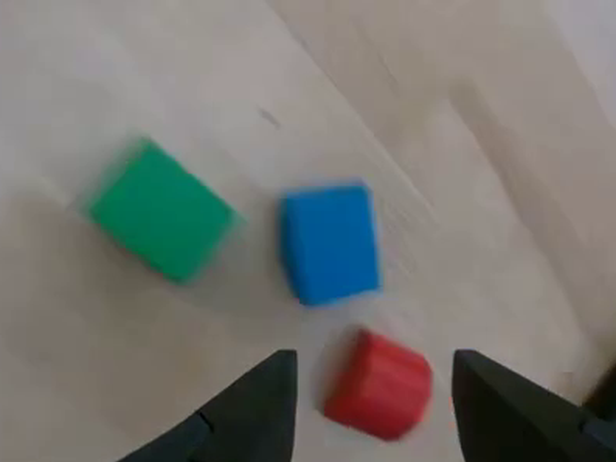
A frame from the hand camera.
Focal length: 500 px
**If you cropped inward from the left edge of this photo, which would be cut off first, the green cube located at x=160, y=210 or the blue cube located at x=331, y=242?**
the green cube

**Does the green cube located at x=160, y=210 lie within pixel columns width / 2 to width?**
no

